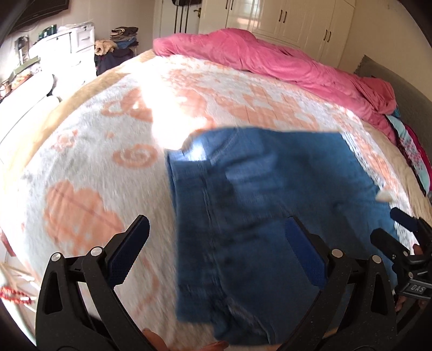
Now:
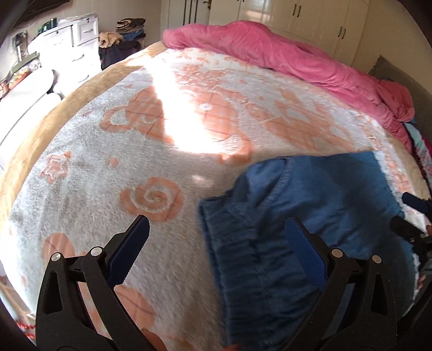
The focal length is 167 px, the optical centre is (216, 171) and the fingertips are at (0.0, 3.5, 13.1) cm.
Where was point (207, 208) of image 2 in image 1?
[172, 157]
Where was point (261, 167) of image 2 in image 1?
[216, 132]
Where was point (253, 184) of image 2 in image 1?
[209, 143]
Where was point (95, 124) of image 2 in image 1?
[96, 112]
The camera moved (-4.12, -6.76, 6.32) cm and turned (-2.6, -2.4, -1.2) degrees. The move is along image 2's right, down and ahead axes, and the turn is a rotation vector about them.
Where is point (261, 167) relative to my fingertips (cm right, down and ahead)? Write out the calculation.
Same point in image 1: (216, 132)
Lens distortion: small
Corrected for the turn = (216, 132) rotated by (2.6, 2.4, 1.2) degrees = (224, 124)
Shift in y = 124 − 167 = -43 px
Pixels from centre = 124 − 171 = -47 px
Depth = (focal length × move down − pixels from centre × move ahead) / shift = (167 × (-6.76) − (-47) × 6.32) / (-43) = (-1128.92 − (-297.04)) / (-43) = -831.88 / (-43) = 19.3 cm
Right of the camera ≈ 5.4 cm
Down from the camera ≈ -0.5 cm
From the fingertips = (right, down, depth) − fingertips = (5.4, -0.5, 19.3) − (0.0, 3.5, 13.1) = (5.4, -4.0, 6.2) cm
Would closing now pinch that exact spot? no
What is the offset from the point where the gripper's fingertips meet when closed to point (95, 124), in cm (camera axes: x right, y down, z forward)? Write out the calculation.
Same point in image 1: (96, 112)
Lens distortion: too large to triangulate
Estimated depth ≈ 21.9 cm
Right of the camera ≈ -20.5 cm
Down from the camera ≈ -8.0 cm
From the fingertips = (right, down, depth) − fingertips = (-20.5, -8.0, 21.9) − (0.0, 3.5, 13.1) = (-20.5, -11.5, 8.8) cm
Would closing now pinch that exact spot? no
